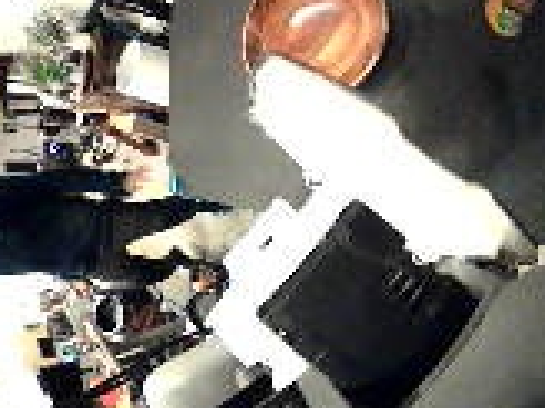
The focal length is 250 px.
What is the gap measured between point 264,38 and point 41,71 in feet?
4.229

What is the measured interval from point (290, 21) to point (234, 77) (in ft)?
0.655

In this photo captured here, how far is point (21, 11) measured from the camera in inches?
25.01

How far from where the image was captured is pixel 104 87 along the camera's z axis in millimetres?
1088

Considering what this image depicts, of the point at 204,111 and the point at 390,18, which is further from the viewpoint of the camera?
the point at 204,111

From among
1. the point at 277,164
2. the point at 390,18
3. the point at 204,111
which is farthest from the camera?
the point at 204,111

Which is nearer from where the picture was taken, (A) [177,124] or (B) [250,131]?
(B) [250,131]

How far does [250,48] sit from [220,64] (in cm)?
19.2

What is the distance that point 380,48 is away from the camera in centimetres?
29.3

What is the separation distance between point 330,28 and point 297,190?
31.2cm

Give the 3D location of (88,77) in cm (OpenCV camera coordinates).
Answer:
(-97.7, -65.3, 101.0)

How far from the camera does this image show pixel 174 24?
656 millimetres

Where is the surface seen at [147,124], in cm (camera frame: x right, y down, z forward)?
(-89.9, -56.4, 164.8)

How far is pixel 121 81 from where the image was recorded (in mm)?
1060

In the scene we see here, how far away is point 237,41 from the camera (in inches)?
21.01

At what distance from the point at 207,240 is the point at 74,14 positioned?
1815mm

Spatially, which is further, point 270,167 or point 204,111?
point 204,111

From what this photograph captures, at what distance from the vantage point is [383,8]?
0.274m

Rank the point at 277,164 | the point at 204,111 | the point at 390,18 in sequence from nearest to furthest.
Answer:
the point at 390,18
the point at 277,164
the point at 204,111

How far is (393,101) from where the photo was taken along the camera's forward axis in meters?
0.389

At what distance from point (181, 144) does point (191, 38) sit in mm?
332

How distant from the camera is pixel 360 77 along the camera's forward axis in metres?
0.319

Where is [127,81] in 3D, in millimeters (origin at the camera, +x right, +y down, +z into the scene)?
(-714, -606, 1038)
